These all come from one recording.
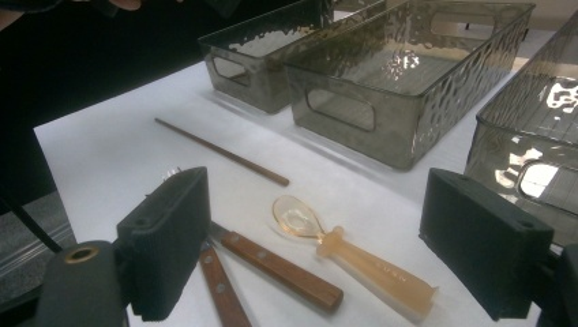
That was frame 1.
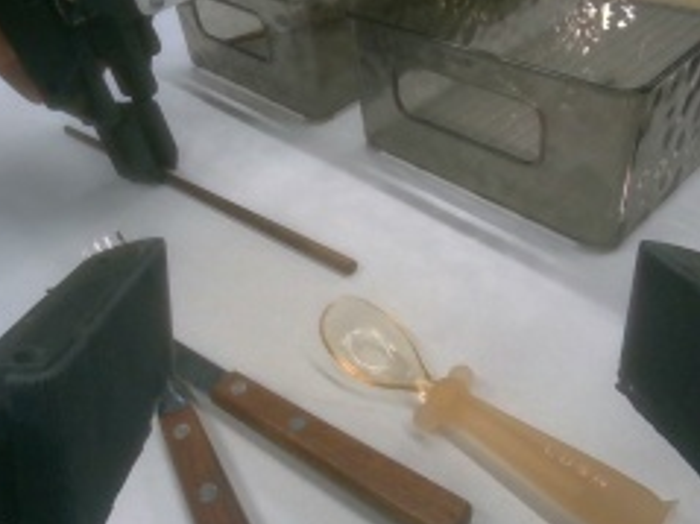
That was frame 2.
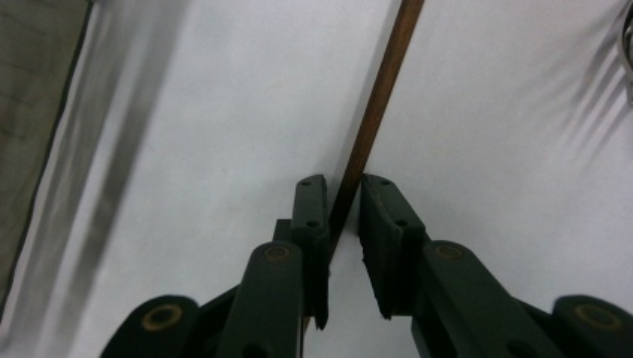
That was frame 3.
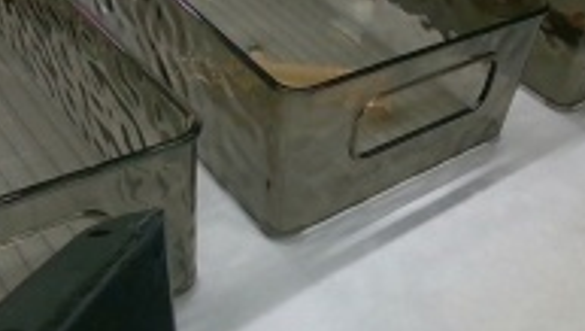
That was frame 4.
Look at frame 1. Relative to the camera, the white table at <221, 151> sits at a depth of 13 inches.
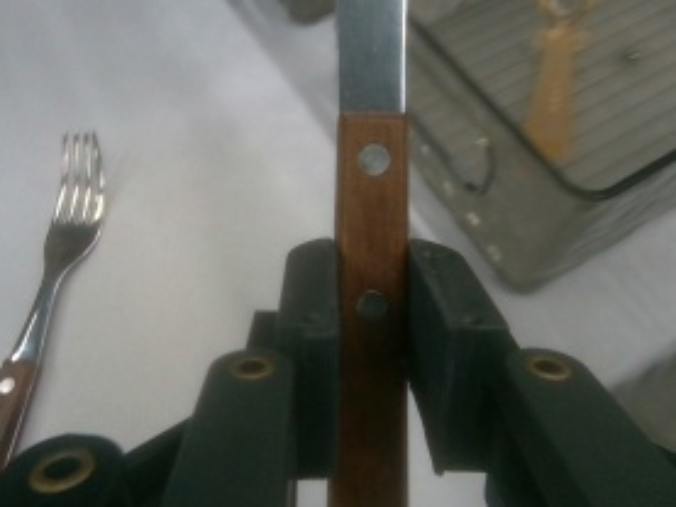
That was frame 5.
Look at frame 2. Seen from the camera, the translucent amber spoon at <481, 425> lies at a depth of 8 inches.
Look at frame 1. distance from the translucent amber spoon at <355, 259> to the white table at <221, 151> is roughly 8 inches
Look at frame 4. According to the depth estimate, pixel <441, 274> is 11 inches from the camera.
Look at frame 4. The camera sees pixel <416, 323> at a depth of 10 inches.
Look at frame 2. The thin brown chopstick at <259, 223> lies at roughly 12 inches from the camera.
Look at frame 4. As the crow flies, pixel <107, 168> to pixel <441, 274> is 6 inches.
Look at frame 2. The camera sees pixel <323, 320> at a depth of 10 inches.
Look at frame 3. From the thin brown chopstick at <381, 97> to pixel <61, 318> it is 5 inches.
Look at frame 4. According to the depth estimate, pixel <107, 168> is 8 inches from the camera.
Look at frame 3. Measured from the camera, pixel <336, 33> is 4 inches away.
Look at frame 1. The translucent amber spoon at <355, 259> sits 8 inches from the camera.
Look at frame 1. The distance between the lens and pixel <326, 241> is 8 inches.
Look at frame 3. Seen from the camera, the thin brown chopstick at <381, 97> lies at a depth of 4 inches.
